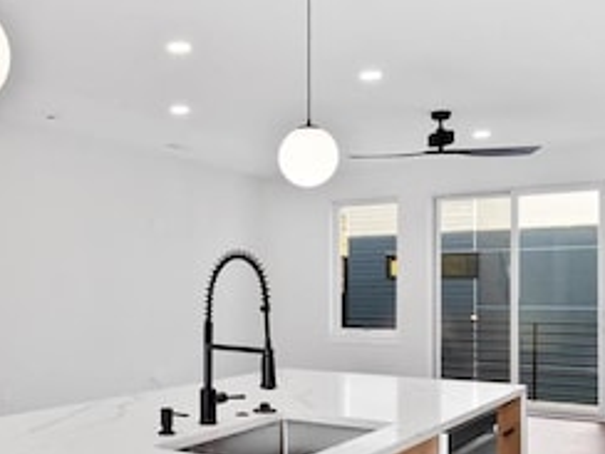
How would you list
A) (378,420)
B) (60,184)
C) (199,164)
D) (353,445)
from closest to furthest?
1. (353,445)
2. (378,420)
3. (60,184)
4. (199,164)

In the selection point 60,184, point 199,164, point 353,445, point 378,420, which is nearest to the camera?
point 353,445

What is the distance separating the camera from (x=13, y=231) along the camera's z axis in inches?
236

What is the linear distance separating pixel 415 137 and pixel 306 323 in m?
2.90

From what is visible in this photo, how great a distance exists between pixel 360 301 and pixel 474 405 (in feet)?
21.2

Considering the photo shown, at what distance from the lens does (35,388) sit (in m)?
6.05

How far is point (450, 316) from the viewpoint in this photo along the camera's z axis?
28.4 feet

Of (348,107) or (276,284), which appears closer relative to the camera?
(348,107)

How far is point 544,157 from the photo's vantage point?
8.24m

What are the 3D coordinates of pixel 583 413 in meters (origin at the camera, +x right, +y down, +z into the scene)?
(2.68, 1.83, 7.84)

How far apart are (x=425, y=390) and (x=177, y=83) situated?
3159 millimetres

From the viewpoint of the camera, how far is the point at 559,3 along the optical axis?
4.17 m

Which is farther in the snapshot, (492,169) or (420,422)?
(492,169)

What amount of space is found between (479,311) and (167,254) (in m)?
3.34

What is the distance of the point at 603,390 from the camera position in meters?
7.77

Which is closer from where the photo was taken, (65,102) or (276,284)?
(65,102)

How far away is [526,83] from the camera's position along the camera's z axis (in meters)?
5.66

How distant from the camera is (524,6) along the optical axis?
4.18 meters

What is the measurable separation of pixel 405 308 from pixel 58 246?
402 cm

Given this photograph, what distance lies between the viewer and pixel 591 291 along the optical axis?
8.03 meters

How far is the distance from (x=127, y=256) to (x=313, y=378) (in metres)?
4.31

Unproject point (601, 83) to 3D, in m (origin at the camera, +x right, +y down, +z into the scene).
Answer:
(1.97, -0.93, 5.73)

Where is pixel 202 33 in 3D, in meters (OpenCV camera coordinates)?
(-0.57, -1.05, 4.39)
